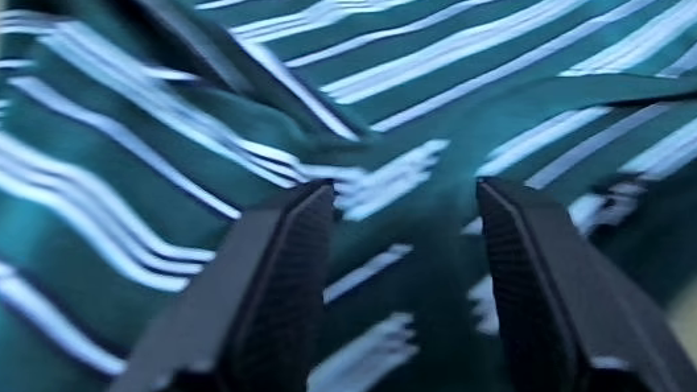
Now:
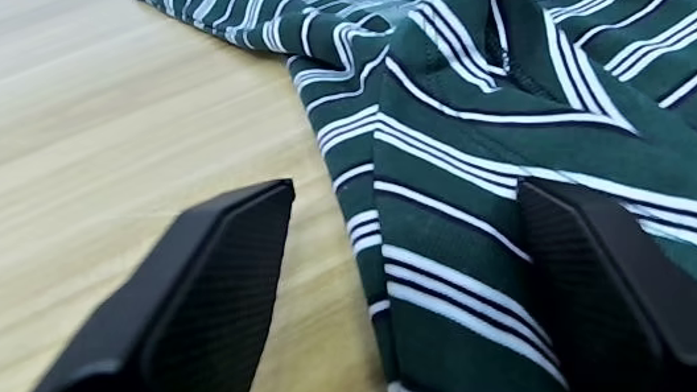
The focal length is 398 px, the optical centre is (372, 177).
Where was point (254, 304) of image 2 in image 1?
on the gripper
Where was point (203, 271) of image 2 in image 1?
on the gripper
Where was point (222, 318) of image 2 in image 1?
on the gripper
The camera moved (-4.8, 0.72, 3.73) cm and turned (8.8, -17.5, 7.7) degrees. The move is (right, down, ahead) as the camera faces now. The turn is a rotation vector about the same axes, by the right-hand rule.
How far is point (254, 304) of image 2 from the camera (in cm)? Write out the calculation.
In image 1: it moves with the camera, so can't triangulate
Estimated depth ≈ 7.6 cm
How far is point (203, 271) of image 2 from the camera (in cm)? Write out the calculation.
In image 1: it moves with the camera, so can't triangulate
Estimated depth ≈ 6.2 cm
